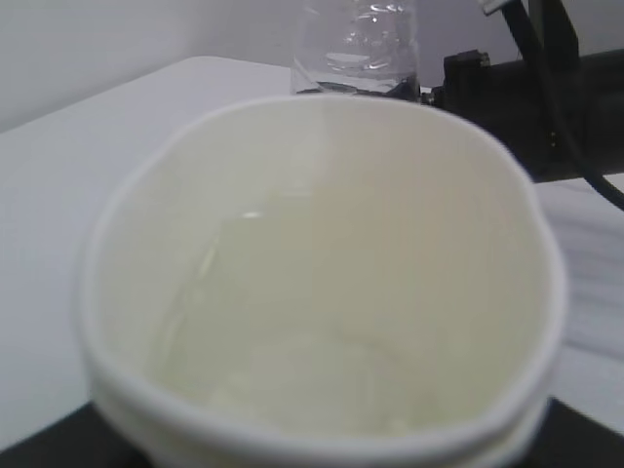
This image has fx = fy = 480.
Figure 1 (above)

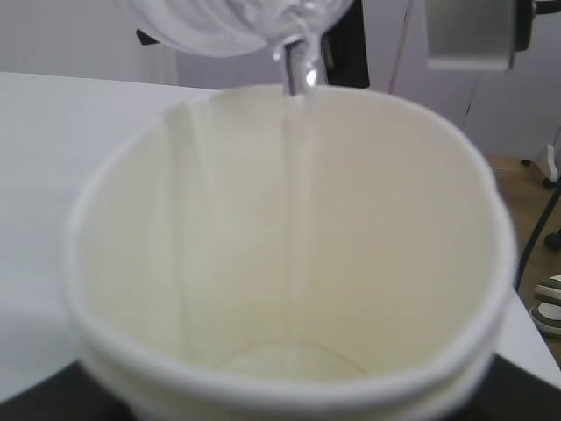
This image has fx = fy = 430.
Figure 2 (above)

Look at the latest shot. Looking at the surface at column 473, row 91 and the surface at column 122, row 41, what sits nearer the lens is the surface at column 122, row 41.
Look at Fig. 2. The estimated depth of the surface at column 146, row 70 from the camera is 118.0 cm.
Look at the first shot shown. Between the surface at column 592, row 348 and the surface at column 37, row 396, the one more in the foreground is the surface at column 37, row 396.
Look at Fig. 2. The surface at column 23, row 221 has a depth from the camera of 24.9 cm.
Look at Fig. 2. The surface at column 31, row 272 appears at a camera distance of 21.6 cm.
